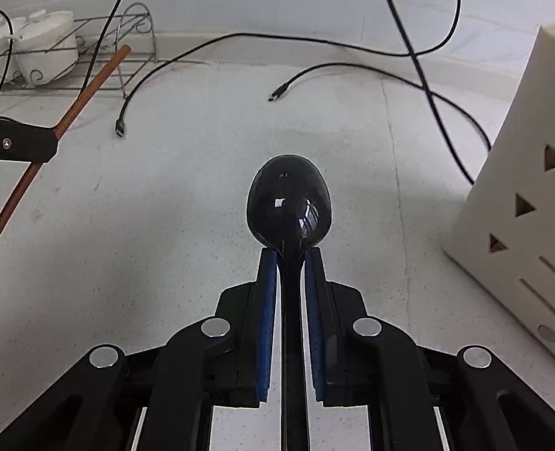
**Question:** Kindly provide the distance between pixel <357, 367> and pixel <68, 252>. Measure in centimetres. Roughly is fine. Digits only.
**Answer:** 24

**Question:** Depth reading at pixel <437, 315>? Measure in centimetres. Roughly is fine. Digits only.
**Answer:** 22

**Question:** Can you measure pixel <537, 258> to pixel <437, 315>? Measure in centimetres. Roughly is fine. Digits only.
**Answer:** 8

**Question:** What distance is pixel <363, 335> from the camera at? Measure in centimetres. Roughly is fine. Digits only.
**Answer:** 8

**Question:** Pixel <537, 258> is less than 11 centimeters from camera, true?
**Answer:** no

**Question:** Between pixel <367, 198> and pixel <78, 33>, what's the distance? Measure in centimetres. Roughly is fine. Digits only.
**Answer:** 45

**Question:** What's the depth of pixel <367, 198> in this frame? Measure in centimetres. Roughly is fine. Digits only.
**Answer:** 28

